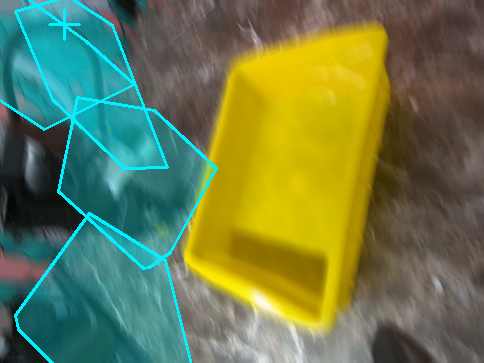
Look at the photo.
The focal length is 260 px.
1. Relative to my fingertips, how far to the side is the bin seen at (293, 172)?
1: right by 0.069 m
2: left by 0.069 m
1: right by 0.069 m
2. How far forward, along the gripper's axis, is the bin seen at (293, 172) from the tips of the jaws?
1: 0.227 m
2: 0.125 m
1: 0.227 m
